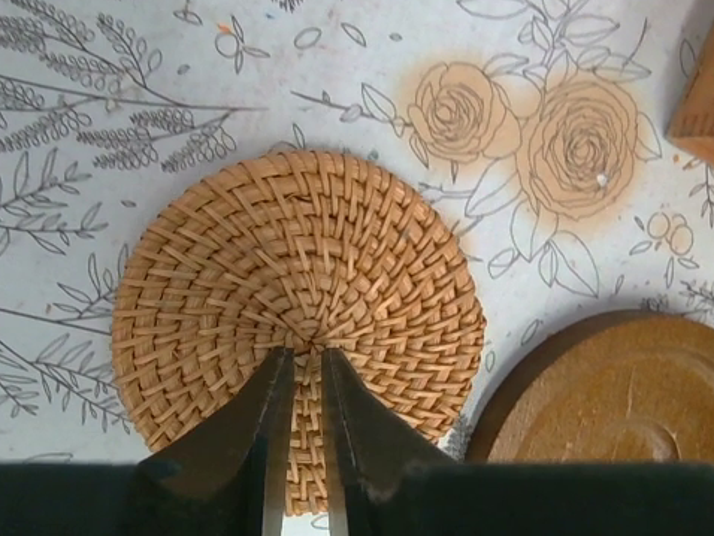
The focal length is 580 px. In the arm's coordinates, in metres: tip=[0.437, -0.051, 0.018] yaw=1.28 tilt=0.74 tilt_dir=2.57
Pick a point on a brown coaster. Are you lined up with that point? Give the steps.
Brown coaster: pixel (625, 384)
Going straight down, the gripper lands at: (302, 357)
Error right in the picture ≈ 0.101 m
Error up in the picture ≈ -0.016 m
Picture right, in the arm's axes = (cos(yaw), sin(yaw)) = (cos(1.28), sin(1.28)) = (0.287, 0.958)
Picture up, in the arm's axes = (-sin(yaw), cos(yaw)) = (-0.958, 0.287)
Move = error right × picture right + error up × picture up = 0.101 × (0.287, 0.958) + (-0.016) × (-0.958, 0.287) = (0.044, 0.092) m
New position = tip + move = (0.437, -0.051) + (0.044, 0.092) = (0.481, 0.041) m
Distance to move = √(0.044² + 0.092²) = 0.102 m
Lined up (within 0.02 m)? 0.102 ≥ 0.02, so no
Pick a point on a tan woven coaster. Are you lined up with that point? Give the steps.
Tan woven coaster: pixel (306, 253)
Going straight down, the gripper lands at: (302, 357)
Error right in the picture ≈ 0.001 m
Error up in the picture ≈ 0.027 m
Picture right, in the arm's axes = (cos(yaw), sin(yaw)) = (cos(1.28), sin(1.28)) = (0.287, 0.958)
Picture up, in the arm's axes = (-sin(yaw), cos(yaw)) = (-0.958, 0.287)
Move = error right × picture right + error up × picture up = 0.001 × (0.287, 0.958) + 0.027 × (-0.958, 0.287) = (-0.026, 0.009) m
New position = tip + move = (0.437, -0.051) + (-0.026, 0.009) = (0.411, -0.042) m
Distance to move = √((-0.026)² + 0.009²) = 0.028 m
Lined up (within 0.02 m)? 0.028 ≥ 0.02, so no
